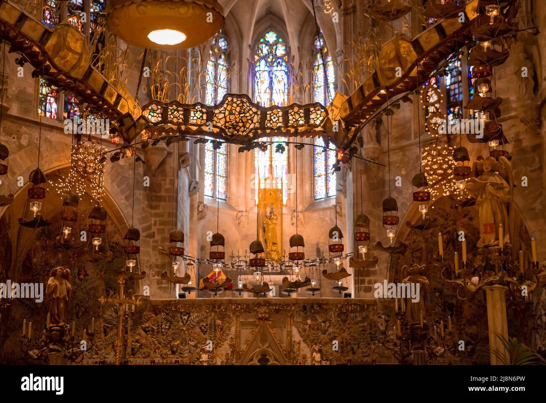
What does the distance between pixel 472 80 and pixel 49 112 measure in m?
10.2

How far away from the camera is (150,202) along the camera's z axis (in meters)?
19.8

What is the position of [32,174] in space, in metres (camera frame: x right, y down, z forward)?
(-3.47, -0.39, 11.19)

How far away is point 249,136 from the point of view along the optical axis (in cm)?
1043

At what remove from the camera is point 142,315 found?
1750cm

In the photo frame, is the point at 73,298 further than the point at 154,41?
Yes

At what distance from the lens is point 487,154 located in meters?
17.2

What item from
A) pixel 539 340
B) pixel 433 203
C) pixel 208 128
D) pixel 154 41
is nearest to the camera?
pixel 154 41

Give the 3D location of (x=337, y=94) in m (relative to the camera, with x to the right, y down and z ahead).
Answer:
(0.87, -1.44, 10.48)

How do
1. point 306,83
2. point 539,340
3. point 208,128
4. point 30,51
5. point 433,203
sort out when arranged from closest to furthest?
point 30,51
point 208,128
point 539,340
point 433,203
point 306,83

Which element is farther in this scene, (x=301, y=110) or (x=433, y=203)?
(x=433, y=203)

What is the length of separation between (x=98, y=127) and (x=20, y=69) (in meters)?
2.14

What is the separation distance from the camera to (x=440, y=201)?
18906 millimetres

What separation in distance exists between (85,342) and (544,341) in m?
9.66

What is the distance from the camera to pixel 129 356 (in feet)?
56.3

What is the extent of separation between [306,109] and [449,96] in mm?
9873

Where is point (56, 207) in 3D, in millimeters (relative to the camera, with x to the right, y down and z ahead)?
(-5412, 142, 19406)

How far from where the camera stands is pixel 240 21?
88.8 feet

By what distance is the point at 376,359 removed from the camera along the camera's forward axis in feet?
57.0

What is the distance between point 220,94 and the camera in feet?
86.5

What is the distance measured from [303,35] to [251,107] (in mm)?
17047

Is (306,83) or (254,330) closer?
(254,330)

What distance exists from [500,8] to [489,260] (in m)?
2.82
